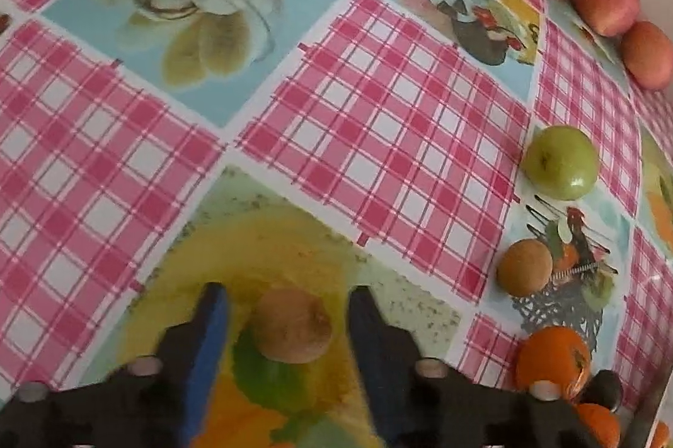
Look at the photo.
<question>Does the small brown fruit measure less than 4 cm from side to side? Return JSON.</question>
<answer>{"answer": true}</answer>
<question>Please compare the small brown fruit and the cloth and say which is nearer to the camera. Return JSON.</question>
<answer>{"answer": "small brown fruit"}</answer>
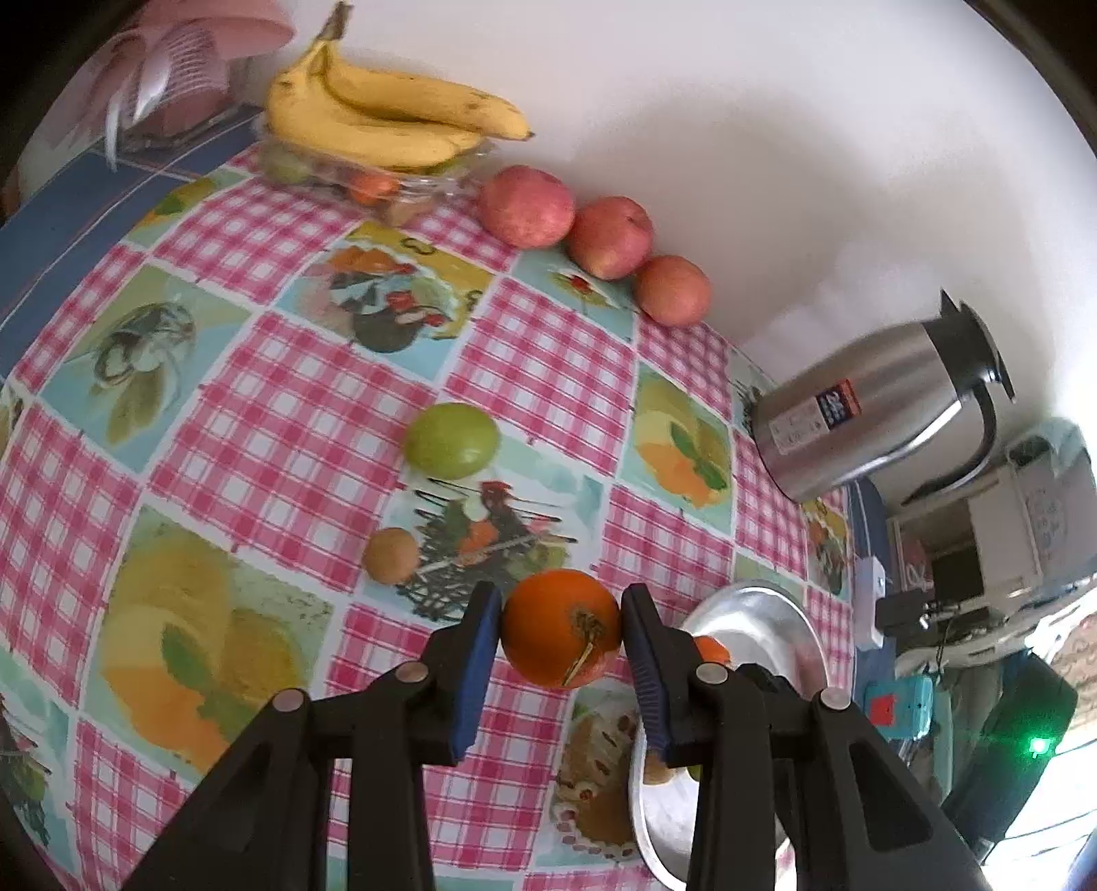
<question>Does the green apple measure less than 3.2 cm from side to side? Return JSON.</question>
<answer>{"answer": false}</answer>
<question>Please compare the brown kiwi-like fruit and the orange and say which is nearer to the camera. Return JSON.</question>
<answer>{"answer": "orange"}</answer>
